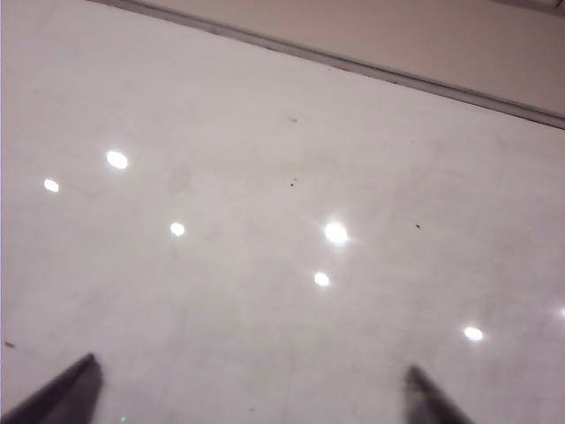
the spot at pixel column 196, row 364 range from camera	13.5 inches.
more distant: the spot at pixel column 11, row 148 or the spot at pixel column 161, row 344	The spot at pixel column 11, row 148.
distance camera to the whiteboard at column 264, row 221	14.9 inches.
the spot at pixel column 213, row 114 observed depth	16.4 inches.
